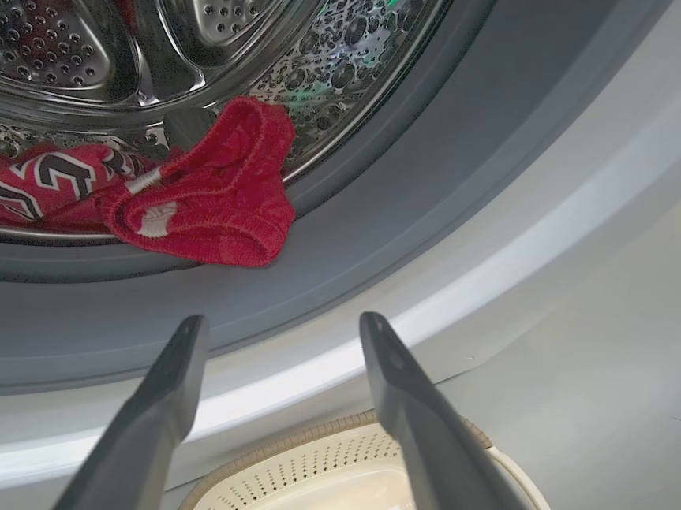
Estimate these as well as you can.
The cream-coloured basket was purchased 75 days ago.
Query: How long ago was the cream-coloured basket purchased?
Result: 75 days ago
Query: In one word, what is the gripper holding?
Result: Nothing
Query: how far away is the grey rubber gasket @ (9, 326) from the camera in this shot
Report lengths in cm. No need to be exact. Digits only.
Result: 15
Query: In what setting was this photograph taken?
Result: It was taken at the open door of a front-loading washing machine.
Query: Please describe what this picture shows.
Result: The picture shows the two jaws of an open gripper in front of a front-loading washing machine, with red fabric items at the edge of its metal drum and a cream-coloured perforated basket below.
